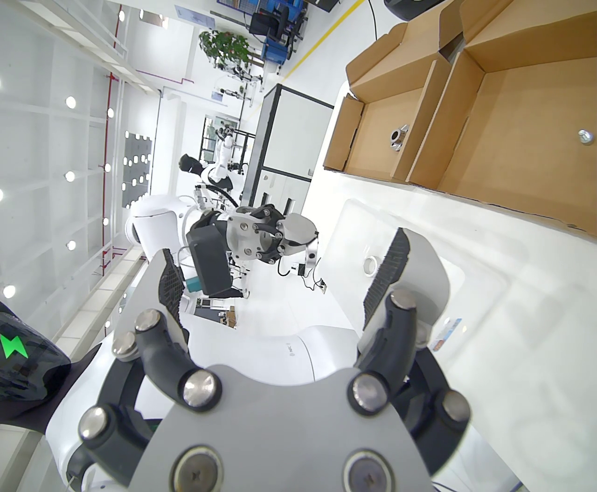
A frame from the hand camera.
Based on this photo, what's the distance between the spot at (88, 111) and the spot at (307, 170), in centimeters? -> It's about 559 cm.
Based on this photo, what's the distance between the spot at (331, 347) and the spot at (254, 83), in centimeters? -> It's about 600 cm.
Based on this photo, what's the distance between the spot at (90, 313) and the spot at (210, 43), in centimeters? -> It's about 607 cm.
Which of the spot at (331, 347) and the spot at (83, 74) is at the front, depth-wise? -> The closer one is the spot at (331, 347).
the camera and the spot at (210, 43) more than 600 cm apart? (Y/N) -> N
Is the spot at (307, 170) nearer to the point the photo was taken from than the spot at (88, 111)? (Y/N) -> Y
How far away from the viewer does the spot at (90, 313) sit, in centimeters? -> About 485 cm.
